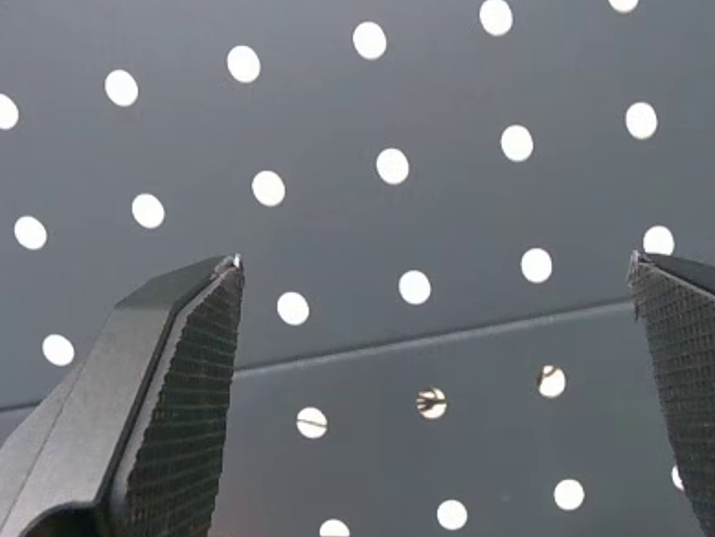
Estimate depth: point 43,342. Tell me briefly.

By my estimate, point 43,342 is 158 mm from the camera.

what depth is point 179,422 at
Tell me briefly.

The range from the camera to point 179,422 is 75 mm.

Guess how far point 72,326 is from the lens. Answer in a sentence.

In this image, the depth of point 72,326 is roughly 157 mm.

